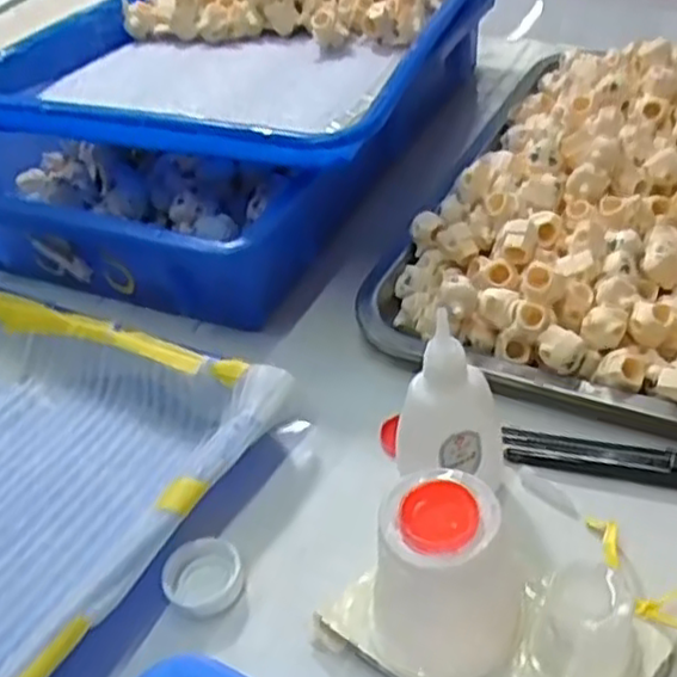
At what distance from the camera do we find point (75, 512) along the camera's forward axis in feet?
1.196

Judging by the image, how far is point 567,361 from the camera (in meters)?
0.360

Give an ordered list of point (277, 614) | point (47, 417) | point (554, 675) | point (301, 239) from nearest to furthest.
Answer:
point (554, 675) < point (277, 614) < point (47, 417) < point (301, 239)

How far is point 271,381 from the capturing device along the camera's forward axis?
1.230 feet

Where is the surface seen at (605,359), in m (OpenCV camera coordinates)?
(0.123, 0.010, 0.366)

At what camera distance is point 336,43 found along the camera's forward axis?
52.4 cm

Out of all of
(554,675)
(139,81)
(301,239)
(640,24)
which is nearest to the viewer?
(554,675)

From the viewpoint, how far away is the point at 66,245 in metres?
0.458

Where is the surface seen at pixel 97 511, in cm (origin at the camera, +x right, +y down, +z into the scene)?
(-10.5, 7.6, 36.2)

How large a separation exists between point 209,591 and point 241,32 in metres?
0.382

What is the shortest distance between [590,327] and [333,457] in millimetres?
132

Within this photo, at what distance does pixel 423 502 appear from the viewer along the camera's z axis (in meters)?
0.264

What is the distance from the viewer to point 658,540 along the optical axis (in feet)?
1.029

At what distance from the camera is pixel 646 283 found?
1.312 feet

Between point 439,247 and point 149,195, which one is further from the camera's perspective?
point 149,195

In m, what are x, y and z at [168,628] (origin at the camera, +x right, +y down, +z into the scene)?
(-0.066, 0.113, 0.317)

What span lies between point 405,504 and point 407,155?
0.343 m

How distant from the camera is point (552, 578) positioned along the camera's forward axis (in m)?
0.302

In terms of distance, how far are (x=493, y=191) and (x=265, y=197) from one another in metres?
0.123

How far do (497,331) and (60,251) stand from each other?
24.4 centimetres

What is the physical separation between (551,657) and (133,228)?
28.0 cm

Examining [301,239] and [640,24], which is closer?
[301,239]

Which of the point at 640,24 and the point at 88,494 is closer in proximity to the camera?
the point at 88,494
